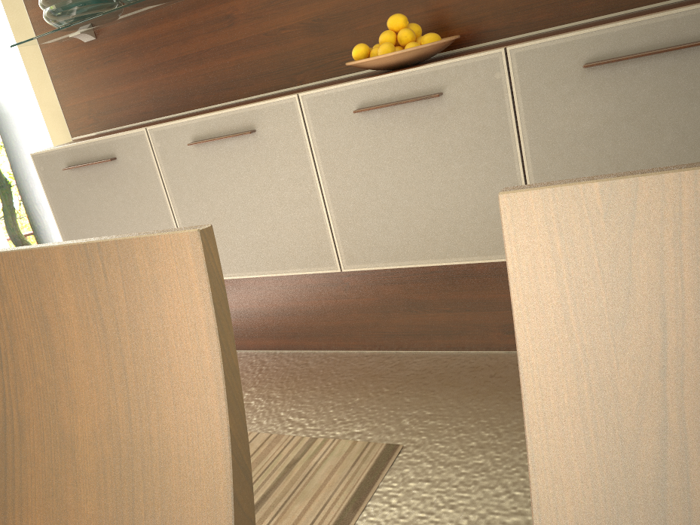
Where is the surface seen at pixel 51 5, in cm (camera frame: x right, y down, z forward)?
(-103, -89, 230)

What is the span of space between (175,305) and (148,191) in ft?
6.39

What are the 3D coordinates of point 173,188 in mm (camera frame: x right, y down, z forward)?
(-611, -256, 2305)

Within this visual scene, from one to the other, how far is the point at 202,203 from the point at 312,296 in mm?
619

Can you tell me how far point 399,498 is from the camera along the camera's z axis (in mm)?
1748

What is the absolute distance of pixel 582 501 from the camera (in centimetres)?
40

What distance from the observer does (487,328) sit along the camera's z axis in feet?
7.79

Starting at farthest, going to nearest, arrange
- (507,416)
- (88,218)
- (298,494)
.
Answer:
1. (88,218)
2. (507,416)
3. (298,494)

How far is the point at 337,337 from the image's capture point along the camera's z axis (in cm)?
268

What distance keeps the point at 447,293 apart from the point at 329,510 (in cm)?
92

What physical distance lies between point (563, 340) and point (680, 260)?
0.08m

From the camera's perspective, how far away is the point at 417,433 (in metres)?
2.02

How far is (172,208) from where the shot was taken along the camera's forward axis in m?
2.34

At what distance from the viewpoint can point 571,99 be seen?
165 centimetres

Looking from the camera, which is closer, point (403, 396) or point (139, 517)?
point (139, 517)

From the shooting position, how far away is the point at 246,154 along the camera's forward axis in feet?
6.97

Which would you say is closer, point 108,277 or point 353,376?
point 108,277

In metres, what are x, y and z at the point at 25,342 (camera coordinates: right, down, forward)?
(-0.31, 0.08, 0.62)

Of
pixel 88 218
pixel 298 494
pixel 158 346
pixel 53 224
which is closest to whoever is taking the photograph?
pixel 158 346

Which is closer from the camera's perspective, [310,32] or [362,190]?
[362,190]

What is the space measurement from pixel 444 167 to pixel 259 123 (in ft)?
1.97

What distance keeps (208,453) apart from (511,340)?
1952 mm

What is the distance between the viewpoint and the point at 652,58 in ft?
5.07
